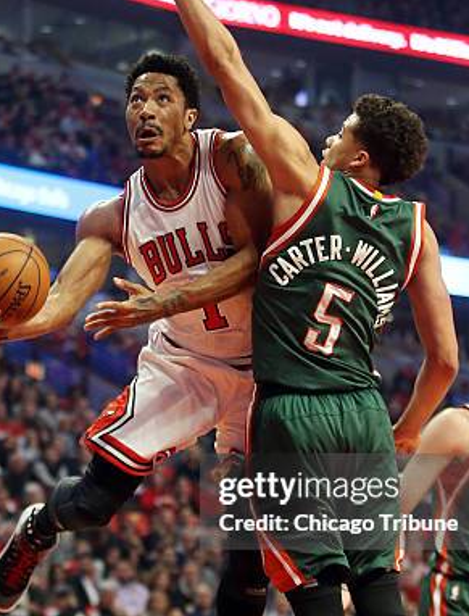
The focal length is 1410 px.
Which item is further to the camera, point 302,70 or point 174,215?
point 302,70

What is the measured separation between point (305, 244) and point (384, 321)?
48 cm

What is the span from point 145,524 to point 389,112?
10.5 meters

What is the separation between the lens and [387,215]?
4.77m

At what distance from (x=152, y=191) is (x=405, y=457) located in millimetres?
1574

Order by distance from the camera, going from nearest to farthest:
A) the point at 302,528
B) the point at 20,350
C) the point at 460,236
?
the point at 302,528 < the point at 20,350 < the point at 460,236

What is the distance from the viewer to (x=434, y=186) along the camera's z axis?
27446 mm

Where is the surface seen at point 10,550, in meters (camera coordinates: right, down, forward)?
(-0.88, 0.96, 5.52)

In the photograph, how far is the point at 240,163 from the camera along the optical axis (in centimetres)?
504

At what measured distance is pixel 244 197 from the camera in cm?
503

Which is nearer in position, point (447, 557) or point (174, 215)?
point (174, 215)

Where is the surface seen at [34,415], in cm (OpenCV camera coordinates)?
(-237, 127, 1664)

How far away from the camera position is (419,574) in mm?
15139

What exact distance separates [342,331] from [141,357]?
1.06 m

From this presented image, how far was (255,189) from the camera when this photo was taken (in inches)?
197

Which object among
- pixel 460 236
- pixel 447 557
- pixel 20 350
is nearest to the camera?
pixel 447 557

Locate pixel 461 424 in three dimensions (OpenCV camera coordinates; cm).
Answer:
(99, 51, 613)

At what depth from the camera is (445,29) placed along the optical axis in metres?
30.1

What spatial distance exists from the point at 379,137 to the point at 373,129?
4 cm

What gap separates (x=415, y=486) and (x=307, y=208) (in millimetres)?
1618

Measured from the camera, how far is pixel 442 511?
6.15 meters

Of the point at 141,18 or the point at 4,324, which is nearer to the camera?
the point at 4,324

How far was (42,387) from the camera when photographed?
61.1ft
